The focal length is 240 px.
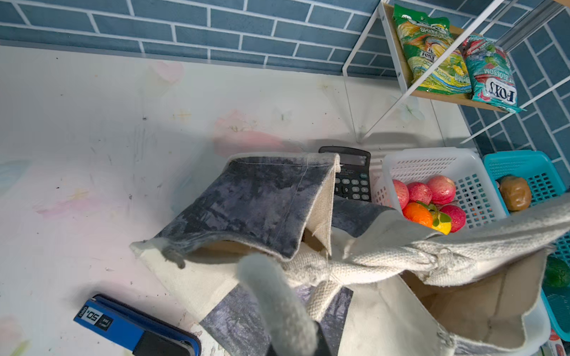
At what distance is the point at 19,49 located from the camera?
0.428 metres

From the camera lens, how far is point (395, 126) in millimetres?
615

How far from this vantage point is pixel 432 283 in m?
0.187

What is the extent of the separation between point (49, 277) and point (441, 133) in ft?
2.769

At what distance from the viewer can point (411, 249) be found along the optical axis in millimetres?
184

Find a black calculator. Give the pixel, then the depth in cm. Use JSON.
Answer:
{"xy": [351, 176], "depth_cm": 47.7}

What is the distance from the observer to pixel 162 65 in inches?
19.25

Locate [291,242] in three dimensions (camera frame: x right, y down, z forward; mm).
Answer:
(5, 44, 169)

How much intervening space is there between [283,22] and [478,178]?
0.500m

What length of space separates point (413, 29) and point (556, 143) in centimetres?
49.0

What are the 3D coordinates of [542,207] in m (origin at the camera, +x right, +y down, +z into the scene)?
(0.168, 0.018, 0.146)

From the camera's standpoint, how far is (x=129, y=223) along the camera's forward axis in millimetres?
369

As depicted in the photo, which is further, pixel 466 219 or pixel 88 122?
pixel 466 219

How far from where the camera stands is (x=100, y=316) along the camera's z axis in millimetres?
287

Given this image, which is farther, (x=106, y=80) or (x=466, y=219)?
(x=466, y=219)

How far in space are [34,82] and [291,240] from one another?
506 millimetres

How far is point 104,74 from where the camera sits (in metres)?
0.451

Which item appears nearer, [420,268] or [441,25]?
[420,268]
